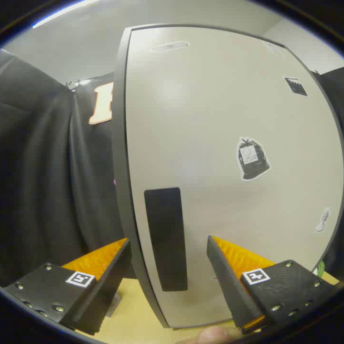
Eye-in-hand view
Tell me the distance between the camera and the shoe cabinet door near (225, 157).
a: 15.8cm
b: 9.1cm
a: 15.8cm
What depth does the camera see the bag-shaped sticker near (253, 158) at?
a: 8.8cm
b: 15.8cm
b: 15.8cm
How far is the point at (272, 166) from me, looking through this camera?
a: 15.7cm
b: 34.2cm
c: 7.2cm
a: 15.7cm
